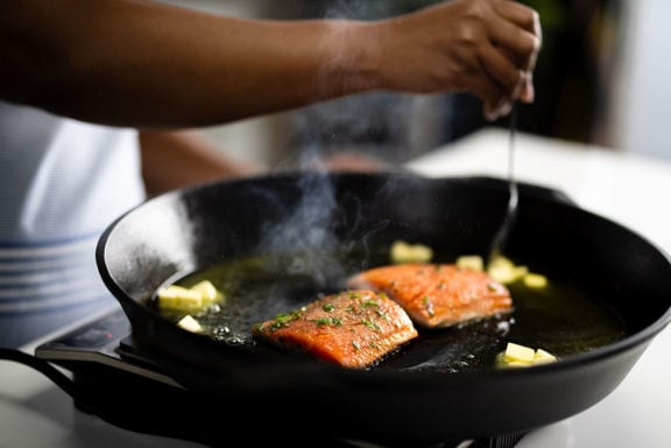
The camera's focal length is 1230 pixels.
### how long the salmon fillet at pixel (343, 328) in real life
9.5 centimeters

